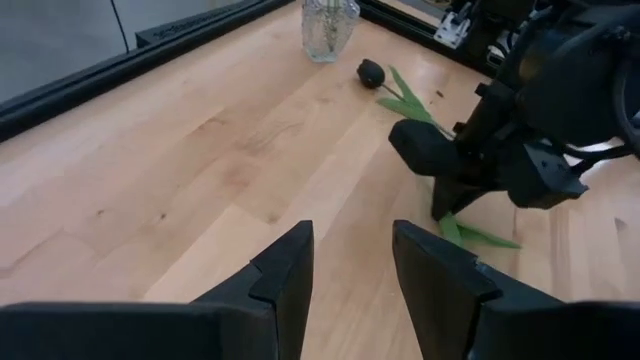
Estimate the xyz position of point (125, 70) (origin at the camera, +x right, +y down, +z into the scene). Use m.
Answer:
(-0.234, -0.134, 0.382)

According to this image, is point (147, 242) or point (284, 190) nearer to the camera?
point (147, 242)

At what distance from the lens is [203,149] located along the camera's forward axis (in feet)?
1.158

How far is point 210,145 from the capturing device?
35.8 cm

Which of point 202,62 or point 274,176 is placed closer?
point 274,176

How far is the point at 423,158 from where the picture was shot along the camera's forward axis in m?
0.290

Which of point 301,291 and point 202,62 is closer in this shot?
point 301,291

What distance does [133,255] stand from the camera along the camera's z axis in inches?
10.40

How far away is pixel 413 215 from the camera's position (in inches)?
14.30

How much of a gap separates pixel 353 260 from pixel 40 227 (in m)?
0.266

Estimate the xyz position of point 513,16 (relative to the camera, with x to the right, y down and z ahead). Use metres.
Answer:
(0.330, -0.288, 0.554)

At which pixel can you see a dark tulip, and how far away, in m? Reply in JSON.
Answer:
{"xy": [370, 72], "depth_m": 0.493}

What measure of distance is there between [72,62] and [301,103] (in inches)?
74.06

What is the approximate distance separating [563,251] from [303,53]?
18.02 inches

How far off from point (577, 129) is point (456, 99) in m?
0.371

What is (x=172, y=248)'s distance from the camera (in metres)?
0.275

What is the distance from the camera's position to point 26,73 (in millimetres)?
1569

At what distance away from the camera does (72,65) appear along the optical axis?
1683mm
